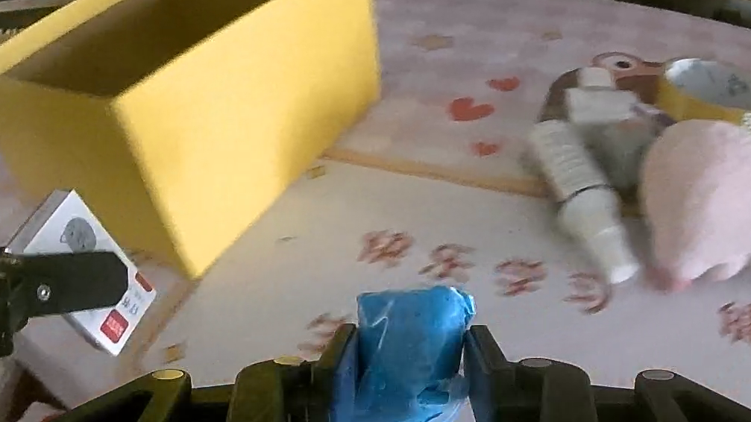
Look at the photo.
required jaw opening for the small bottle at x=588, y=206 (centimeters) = 3.2
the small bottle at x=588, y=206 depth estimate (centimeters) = 28.1
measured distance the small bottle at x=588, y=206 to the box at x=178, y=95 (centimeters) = 21.6
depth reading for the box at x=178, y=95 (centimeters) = 25.4
